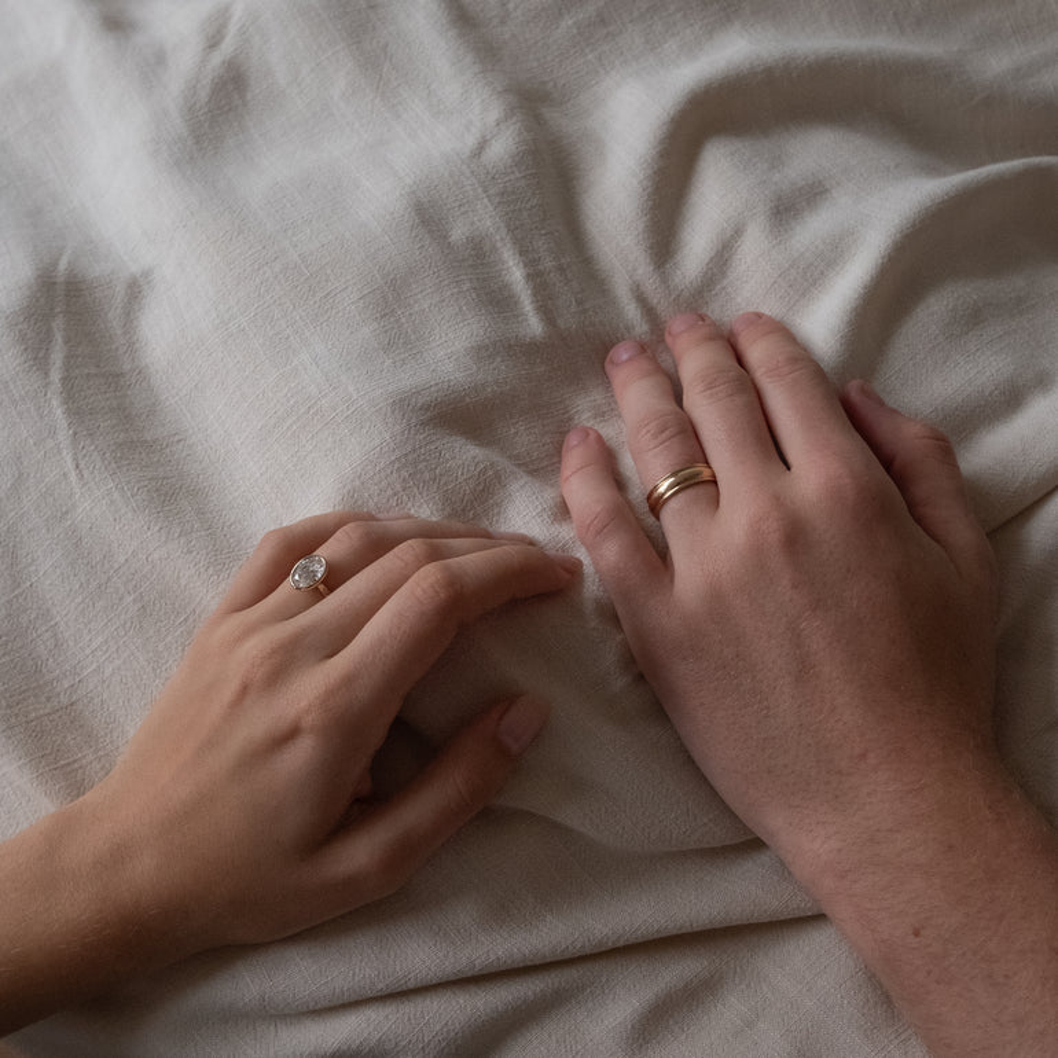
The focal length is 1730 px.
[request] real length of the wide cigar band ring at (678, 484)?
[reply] 0.9 inches
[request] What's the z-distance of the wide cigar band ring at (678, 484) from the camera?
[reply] 20.8 inches
